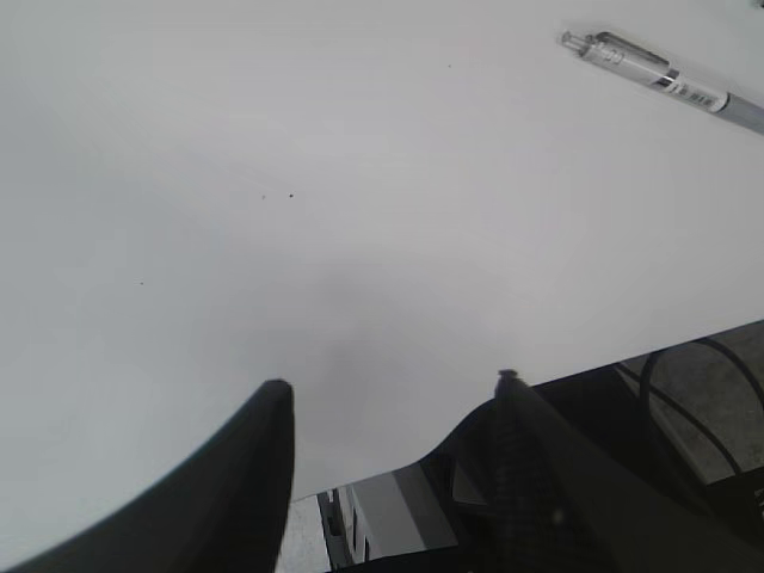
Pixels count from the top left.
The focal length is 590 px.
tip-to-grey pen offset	right 4.2 inches; up 2.7 inches; forward 8.3 inches
